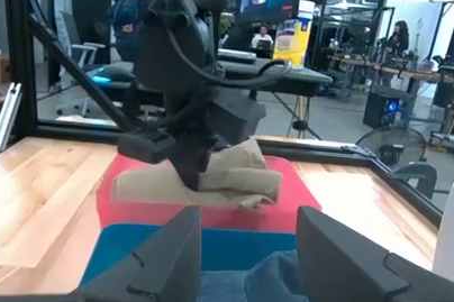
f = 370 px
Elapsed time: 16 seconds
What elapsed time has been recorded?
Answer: 16 seconds
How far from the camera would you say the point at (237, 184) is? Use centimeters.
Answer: 42.6 cm
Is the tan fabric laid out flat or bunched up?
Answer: The tan fabric is bunched up.
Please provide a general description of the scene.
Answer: A dark robotic arm reaches down to a bundle of tan fabric resting on a red item atop a light wooden surface, with a blue item and some blue fabric nearer the camera. Dark gripper fingers extend into the foreground. Beyond a black frame, a workspace with desks, chairs, equipment and people is visible.
